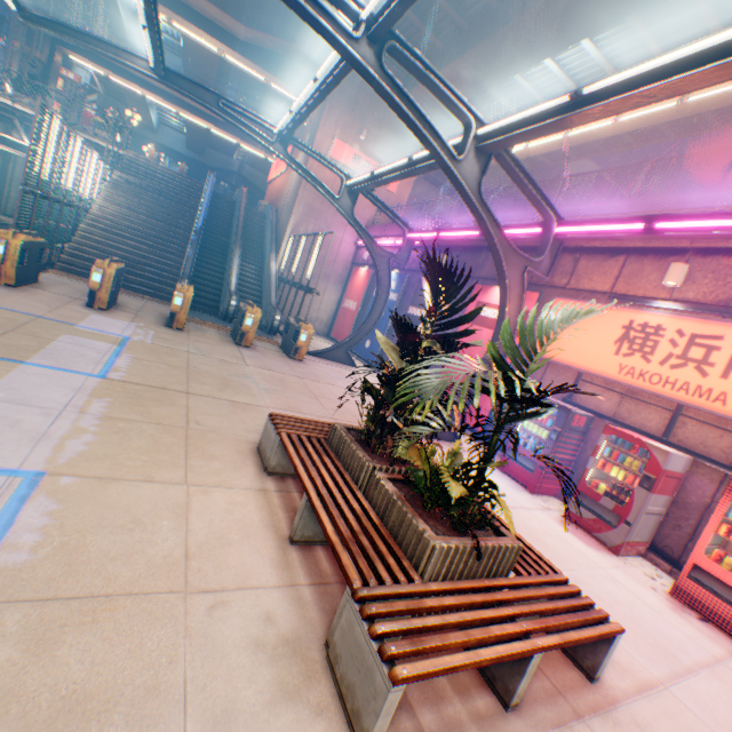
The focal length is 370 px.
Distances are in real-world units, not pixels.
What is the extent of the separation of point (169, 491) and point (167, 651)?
1812 millimetres

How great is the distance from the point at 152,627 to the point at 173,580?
0.42 meters

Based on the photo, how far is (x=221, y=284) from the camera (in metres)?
18.2

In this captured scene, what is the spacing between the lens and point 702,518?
6.36 meters

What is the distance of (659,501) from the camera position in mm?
6488

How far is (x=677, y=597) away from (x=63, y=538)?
7998 mm

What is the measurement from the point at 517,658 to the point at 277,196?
27956 millimetres

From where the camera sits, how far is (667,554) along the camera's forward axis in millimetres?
6660

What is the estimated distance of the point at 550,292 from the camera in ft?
32.9

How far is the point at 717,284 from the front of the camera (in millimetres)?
6914

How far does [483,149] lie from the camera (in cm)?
747

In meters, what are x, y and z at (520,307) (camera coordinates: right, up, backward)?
(3.95, 1.50, -9.34)

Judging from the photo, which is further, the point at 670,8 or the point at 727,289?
the point at 670,8

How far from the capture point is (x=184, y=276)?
15461 millimetres

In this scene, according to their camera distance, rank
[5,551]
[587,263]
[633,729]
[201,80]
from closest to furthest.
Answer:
[5,551]
[633,729]
[587,263]
[201,80]

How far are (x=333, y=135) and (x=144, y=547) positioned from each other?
22.0m

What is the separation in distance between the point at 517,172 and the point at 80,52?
1373 inches

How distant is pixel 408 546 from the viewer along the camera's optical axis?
333 centimetres

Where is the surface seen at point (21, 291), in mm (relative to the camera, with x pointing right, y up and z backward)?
(-8767, 1905, -9305)

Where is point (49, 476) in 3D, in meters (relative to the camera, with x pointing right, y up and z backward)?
(-3.06, -1.07, -3.54)

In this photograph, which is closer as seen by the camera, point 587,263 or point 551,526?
point 551,526

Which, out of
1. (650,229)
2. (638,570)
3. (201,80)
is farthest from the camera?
(201,80)

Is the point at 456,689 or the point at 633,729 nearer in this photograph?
the point at 456,689
